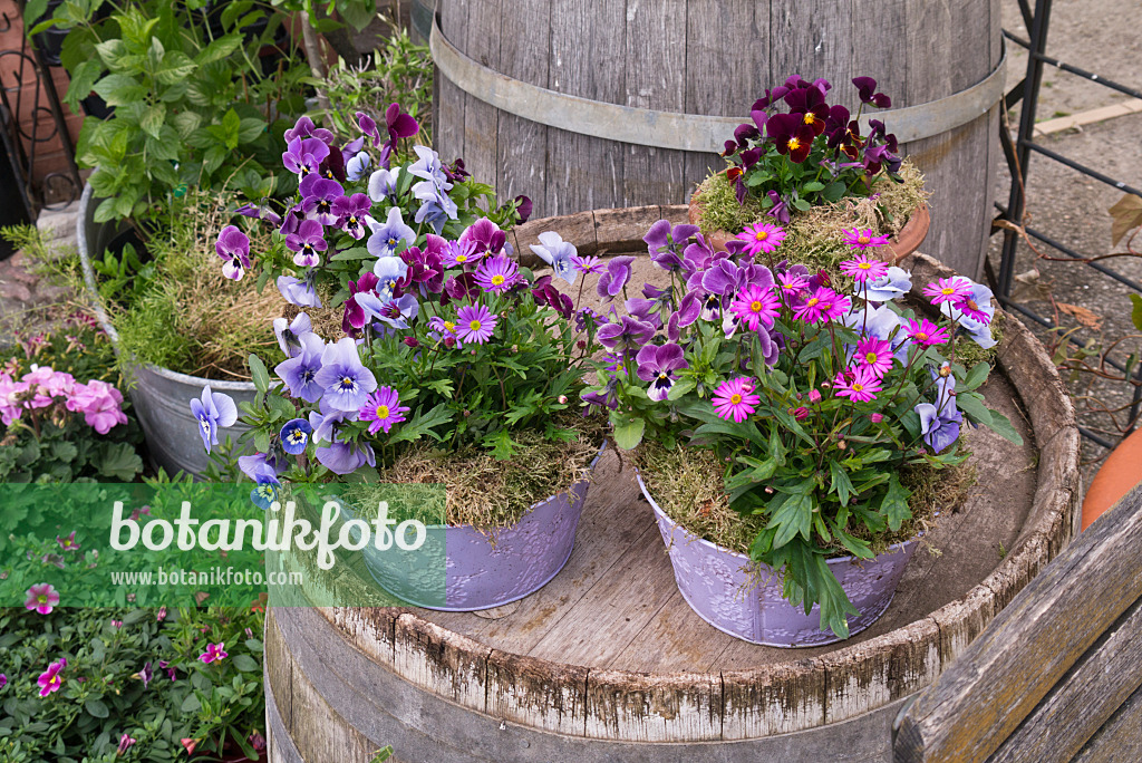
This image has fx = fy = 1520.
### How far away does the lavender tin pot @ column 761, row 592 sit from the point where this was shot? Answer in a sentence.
Measured from the camera, the lavender tin pot @ column 761, row 592 is 983 mm away.

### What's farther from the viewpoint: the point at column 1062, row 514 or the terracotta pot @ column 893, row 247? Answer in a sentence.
From the camera's viewpoint, the farther of the point at column 1062, row 514 and the terracotta pot @ column 893, row 247 is the terracotta pot @ column 893, row 247.

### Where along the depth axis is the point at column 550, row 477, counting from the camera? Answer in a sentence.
The point at column 550, row 477 appears at a camera distance of 1006 mm.

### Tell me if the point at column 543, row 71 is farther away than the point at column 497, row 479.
Yes

